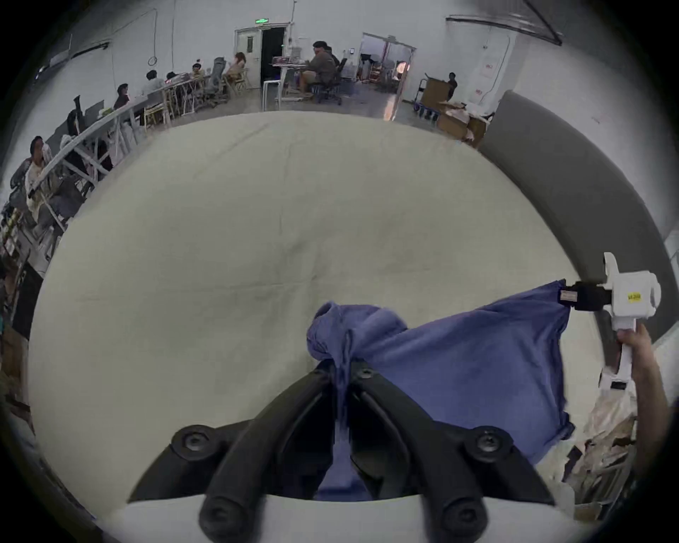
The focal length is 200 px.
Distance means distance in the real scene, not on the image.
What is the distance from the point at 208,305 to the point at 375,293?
0.230 m

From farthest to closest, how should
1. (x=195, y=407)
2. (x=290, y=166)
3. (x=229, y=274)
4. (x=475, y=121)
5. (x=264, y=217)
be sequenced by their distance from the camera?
(x=475, y=121) → (x=290, y=166) → (x=264, y=217) → (x=229, y=274) → (x=195, y=407)

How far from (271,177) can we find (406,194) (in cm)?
30.9

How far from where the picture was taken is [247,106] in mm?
2466

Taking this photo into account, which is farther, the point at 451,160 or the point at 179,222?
the point at 451,160

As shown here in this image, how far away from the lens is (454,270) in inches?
12.90

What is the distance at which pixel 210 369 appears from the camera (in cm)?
18.8

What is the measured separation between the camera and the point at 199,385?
17.4 centimetres

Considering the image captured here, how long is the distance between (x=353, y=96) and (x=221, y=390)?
5.598m

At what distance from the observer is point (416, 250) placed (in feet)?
1.103

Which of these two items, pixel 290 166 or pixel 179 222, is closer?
pixel 179 222

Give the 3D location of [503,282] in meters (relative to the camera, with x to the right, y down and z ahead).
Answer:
(0.345, 0.021, 0.336)

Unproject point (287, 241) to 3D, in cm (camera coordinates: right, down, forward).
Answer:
(-8.1, -4.7, 30.4)

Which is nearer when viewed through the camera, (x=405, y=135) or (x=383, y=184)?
(x=383, y=184)

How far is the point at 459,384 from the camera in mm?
168

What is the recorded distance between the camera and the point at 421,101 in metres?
3.528

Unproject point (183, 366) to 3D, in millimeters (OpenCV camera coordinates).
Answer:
(-192, 116, 181)

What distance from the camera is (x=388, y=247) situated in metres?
0.329

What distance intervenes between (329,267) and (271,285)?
3.38 inches

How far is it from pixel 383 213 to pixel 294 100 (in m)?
4.042

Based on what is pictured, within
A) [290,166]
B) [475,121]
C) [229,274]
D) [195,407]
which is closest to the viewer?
[195,407]

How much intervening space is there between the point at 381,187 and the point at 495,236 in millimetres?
328

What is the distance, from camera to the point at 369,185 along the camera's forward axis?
0.425 metres
